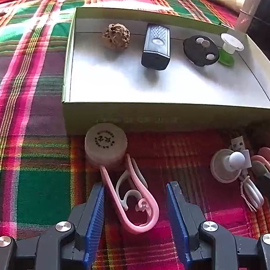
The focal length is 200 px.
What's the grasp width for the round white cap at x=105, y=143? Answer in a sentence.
It's about 2.6 centimeters across.
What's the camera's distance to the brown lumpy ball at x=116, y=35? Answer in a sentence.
That's 18.5 centimeters.
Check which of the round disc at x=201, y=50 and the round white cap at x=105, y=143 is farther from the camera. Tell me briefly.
The round disc, by depth.
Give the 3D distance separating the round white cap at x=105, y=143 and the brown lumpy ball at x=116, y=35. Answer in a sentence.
They're about 12.0 centimeters apart.
